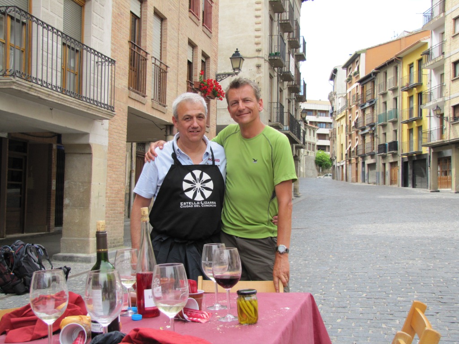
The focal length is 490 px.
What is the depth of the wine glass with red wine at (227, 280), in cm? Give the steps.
Edge pixels: (227, 247), (227, 321)
Physical span: about 33.6 cm
Span in the image = 321 - 247 = 74 px
Distance from the camera = focal length * physical span / span in the image = 490 * 33.6 / 74 = 222.5 cm
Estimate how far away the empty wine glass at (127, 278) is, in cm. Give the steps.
Edge pixels: (126, 248), (122, 315)
Physical span: about 31.8 cm
Span in the image = sqrt((126 - 122)^2 + (315 - 248)^2) = 67 px
Distance from the camera = focal length * physical span / span in the image = 490 * 31.8 / 67 = 232.6 cm
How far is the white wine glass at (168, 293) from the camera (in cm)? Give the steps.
Edge pixels: (167, 263), (174, 330)
Physical span: about 24.7 cm
Span in the image = sqrt((174 - 167)^2 + (330 - 263)^2) = 67 px
Distance from the camera = focal length * physical span / span in the image = 490 * 24.7 / 67 = 180.6 cm
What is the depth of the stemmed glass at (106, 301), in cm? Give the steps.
Edge pixels: (102, 270), (105, 333)
Physical span: about 21.6 cm
Span in the image = sqrt((105 - 102)^2 + (333 - 270)^2) = 63 px
Distance from the camera = focal length * physical span / span in the image = 490 * 21.6 / 63 = 168.0 cm
